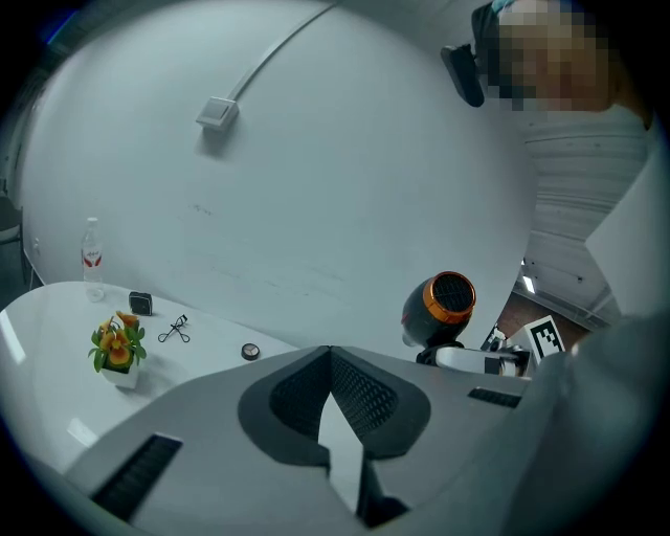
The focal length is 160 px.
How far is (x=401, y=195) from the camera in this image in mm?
463

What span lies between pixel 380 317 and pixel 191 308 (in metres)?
0.666

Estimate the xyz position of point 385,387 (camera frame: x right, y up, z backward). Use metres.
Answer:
(0.023, -0.054, -0.059)

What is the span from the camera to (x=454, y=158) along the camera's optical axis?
0.467 metres

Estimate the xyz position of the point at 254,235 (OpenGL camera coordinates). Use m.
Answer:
(-0.217, 0.090, -0.402)

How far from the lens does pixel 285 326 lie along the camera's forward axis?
1.622 feet

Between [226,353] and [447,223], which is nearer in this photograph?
[226,353]

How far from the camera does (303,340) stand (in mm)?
524

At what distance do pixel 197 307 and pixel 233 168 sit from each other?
0.435 m

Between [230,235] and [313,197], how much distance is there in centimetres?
25.1

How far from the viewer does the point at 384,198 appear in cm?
45.4

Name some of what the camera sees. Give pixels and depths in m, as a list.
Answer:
- dryer [439,312]: 0.151 m

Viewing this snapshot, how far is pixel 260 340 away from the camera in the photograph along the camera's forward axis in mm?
440

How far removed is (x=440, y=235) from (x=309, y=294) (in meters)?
0.536

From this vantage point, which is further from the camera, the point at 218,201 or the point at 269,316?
the point at 269,316

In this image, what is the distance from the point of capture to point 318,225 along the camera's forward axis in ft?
1.428

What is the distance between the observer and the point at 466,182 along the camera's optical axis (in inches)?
20.04
